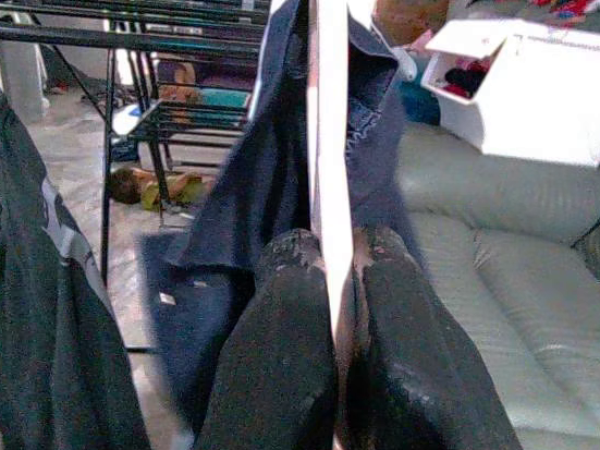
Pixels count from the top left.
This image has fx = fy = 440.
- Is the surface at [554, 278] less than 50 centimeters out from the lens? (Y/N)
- N
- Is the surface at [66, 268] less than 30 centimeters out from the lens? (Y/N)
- N
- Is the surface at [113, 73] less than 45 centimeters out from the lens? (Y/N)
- N
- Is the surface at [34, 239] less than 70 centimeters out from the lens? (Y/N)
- Y
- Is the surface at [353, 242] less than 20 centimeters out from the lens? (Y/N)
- Y
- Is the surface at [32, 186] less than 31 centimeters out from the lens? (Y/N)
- N
